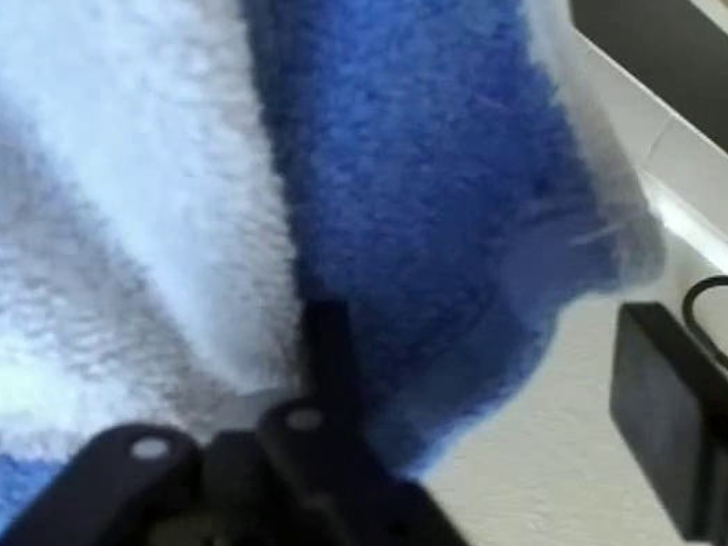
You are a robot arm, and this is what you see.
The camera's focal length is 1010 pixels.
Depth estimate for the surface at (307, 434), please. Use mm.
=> The distance between the camera and the surface at (307, 434) comes out to 122 millimeters.
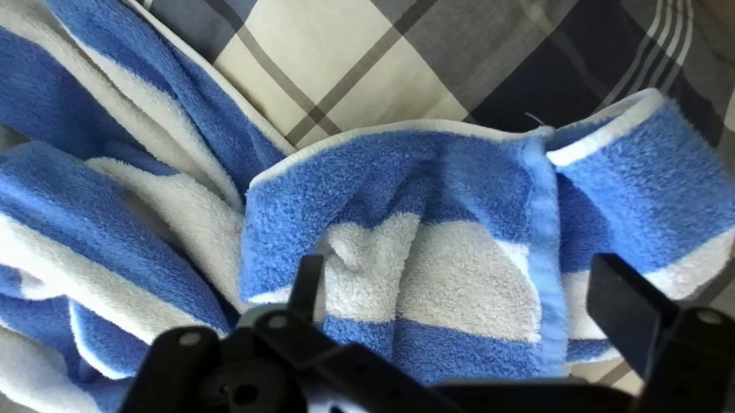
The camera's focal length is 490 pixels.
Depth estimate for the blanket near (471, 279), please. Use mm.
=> The distance between the camera and the blanket near (471, 279) comes out to 294 millimeters.
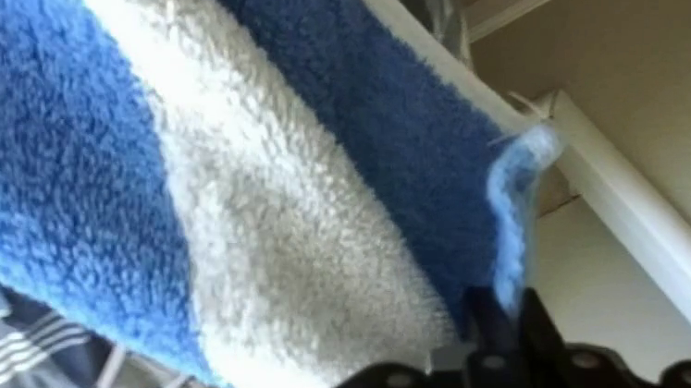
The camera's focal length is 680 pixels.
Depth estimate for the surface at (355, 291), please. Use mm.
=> The distance between the camera and the surface at (355, 291) comes out to 164 millimeters.
